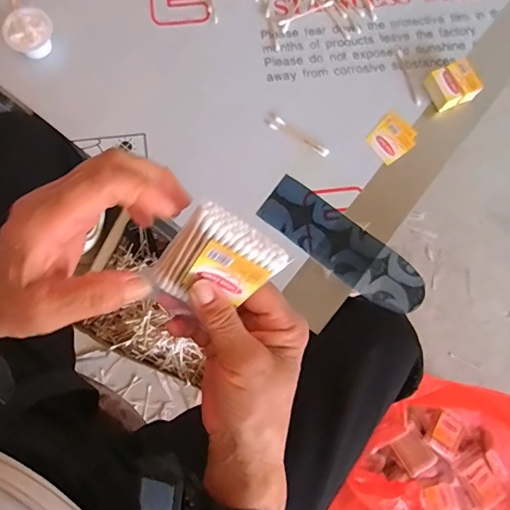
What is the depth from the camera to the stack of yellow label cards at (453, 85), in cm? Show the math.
Edge pixels: (428, 96), (477, 74)
Actual size across the line of sight ≈ 6.1 cm
Size in pixels = √((477 − 428)² + (96 − 74)²) = 54 px
Focal length ≈ 440 px
Distance = focal length × actual size / size in pixels = 440 × 6.1 / 54 = 49.7 cm
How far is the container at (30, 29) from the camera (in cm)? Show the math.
Edge pixels: (32, 7), (32, 59)
Actual size across the line of sight ≈ 6.0 cm
Size in pixels = 59 − 7 = 52 px
Distance = focal length × actual size / size in pixels = 440 × 6.0 / 52 = 50.8 cm
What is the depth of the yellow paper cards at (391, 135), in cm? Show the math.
Edge pixels: (375, 154), (410, 124)
Actual size across the line of sight ≈ 5.2 cm
Size in pixels = √((410 − 375)² + (154 − 124)²) = 46 px
Distance = focal length × actual size / size in pixels = 440 × 5.2 / 46 = 49.7 cm
